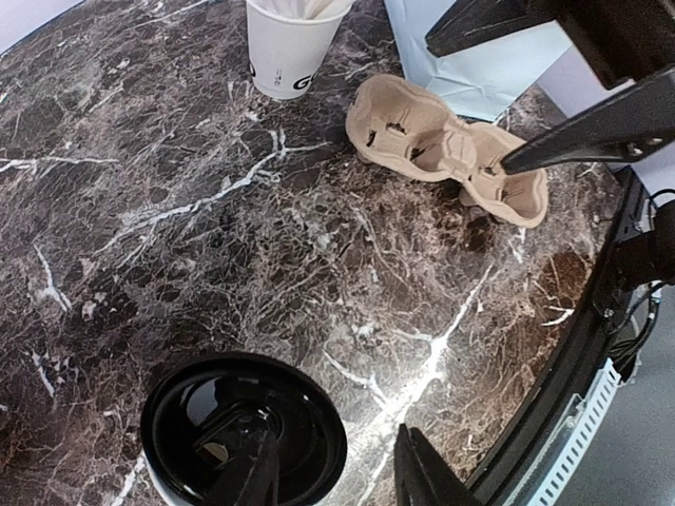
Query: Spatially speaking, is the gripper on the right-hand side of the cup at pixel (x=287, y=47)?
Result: Yep.
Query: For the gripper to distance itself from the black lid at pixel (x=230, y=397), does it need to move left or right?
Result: Right.
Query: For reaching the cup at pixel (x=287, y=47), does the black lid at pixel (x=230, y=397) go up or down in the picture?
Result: Up.
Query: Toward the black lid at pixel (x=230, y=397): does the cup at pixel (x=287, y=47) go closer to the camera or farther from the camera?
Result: Closer.
